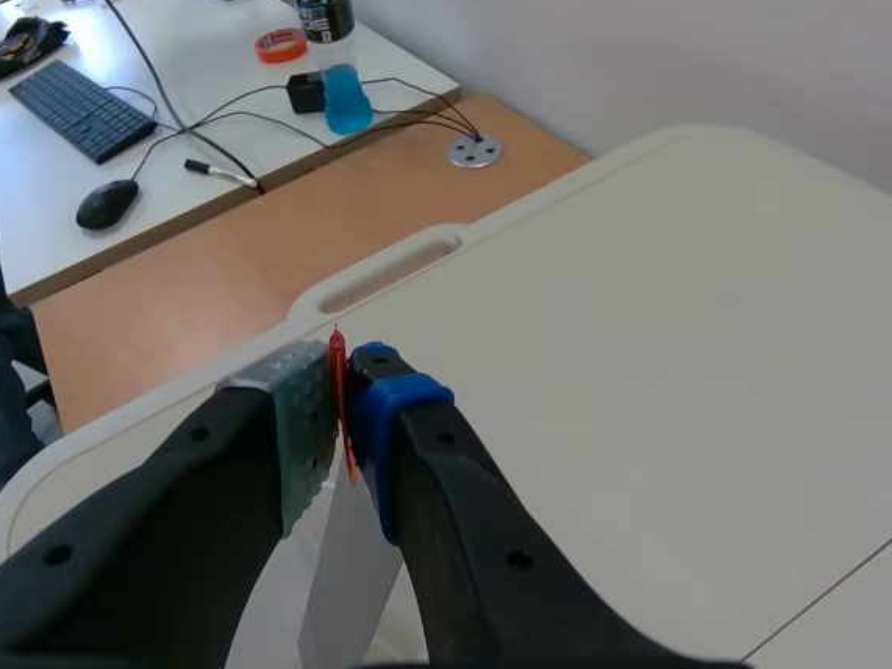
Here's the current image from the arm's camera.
[request] From this vantage point, how far off is the blue solution?
[reply] Approx. 85.9 cm.
[request] Does the blue solution surpass 9 cm in width? Return a boolean.
[reply] False
[request] Estimate how far from the lens the metal plate is.
[reply] Approx. 81.0 cm.
